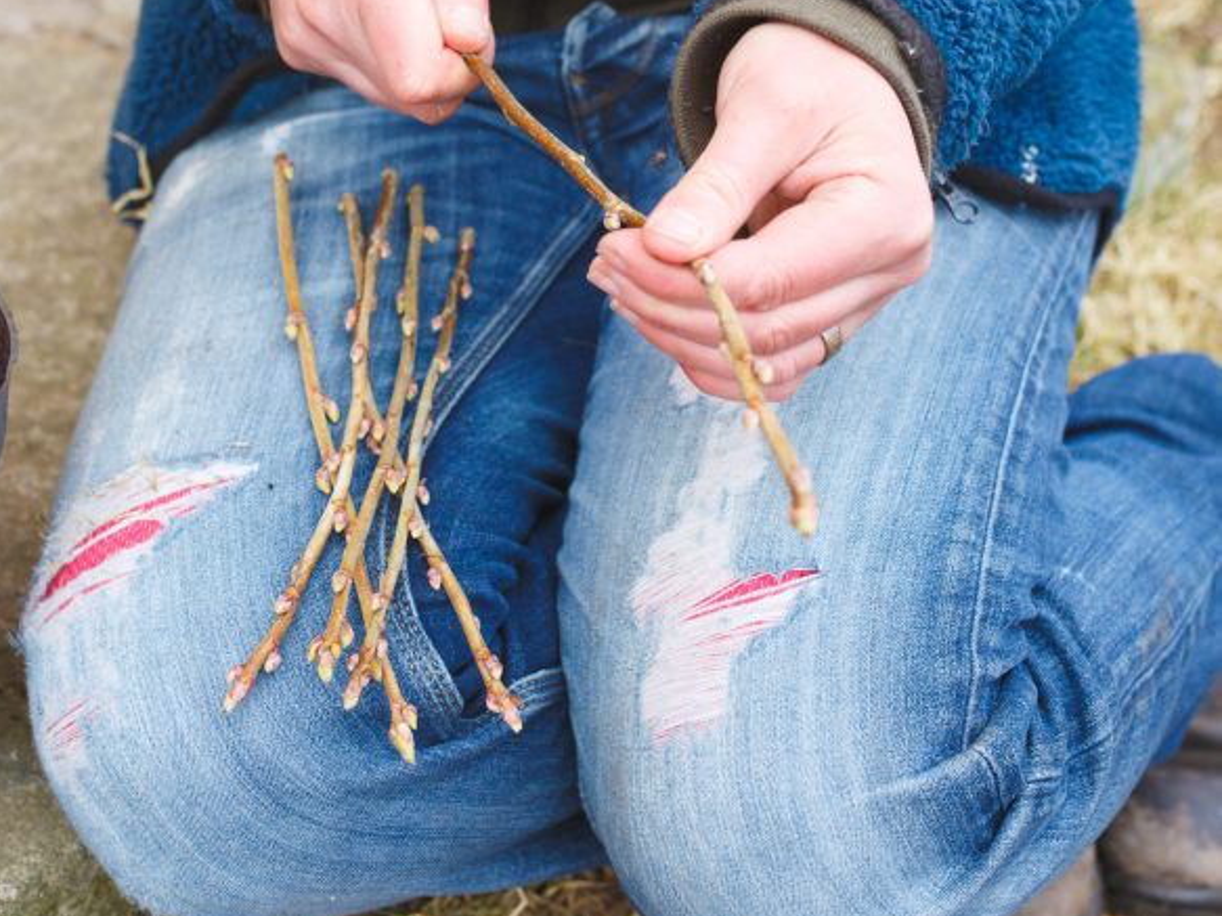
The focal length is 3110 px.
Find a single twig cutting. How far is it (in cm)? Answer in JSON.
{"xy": [705, 277], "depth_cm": 104.4}
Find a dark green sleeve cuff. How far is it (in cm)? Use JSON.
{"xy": [803, 15], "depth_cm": 113.4}
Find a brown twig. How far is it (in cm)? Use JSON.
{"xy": [437, 579], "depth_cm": 124.0}
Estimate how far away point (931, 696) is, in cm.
121.3
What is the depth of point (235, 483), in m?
1.264
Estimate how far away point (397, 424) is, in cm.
126.8
